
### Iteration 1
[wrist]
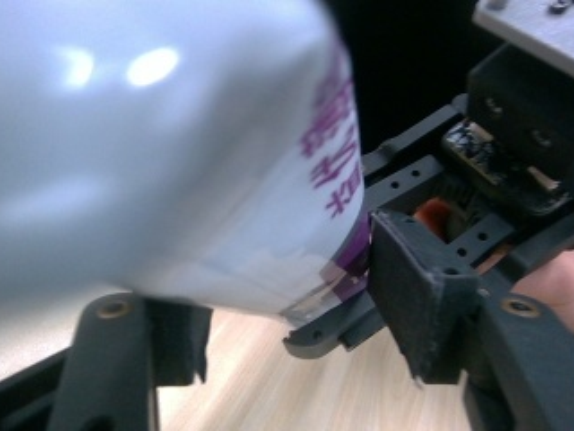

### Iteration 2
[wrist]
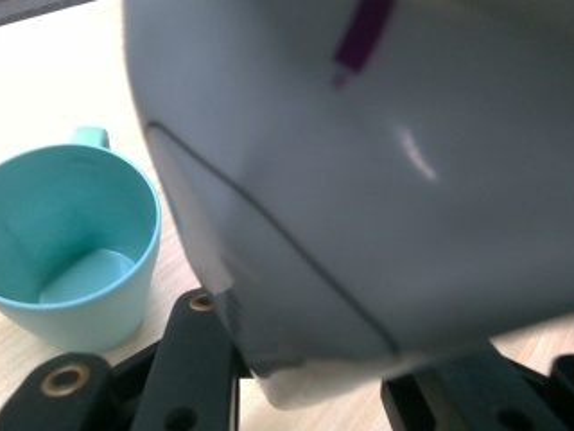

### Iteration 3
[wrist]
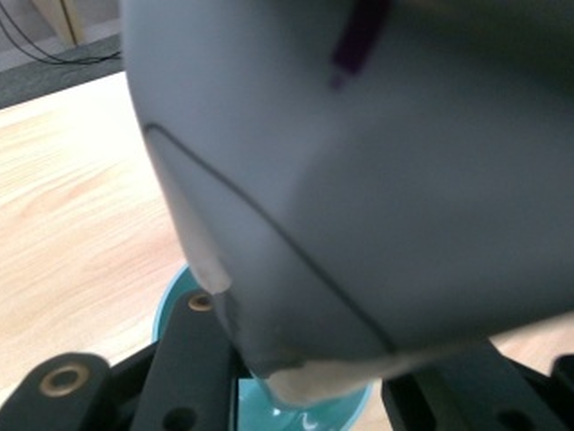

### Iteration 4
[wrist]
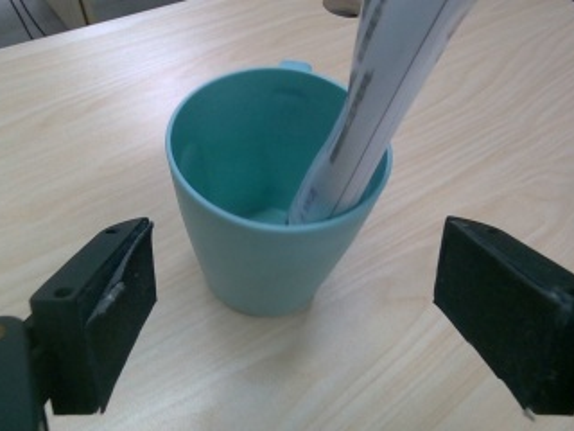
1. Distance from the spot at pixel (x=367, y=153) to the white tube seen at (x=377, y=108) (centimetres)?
~1.6cm
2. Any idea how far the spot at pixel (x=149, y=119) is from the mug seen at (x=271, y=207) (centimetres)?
~12.5cm
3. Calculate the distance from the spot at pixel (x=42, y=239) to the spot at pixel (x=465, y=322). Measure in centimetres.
~22.6cm
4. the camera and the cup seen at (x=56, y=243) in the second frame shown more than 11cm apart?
yes
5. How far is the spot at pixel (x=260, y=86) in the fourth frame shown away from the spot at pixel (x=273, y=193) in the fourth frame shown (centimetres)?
~7.2cm
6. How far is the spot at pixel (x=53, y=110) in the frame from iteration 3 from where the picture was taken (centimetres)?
~31.5cm
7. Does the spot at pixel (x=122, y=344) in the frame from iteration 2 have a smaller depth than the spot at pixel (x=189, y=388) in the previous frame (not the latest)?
no
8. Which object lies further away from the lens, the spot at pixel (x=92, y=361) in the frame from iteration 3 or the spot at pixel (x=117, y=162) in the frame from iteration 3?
the spot at pixel (x=117, y=162) in the frame from iteration 3
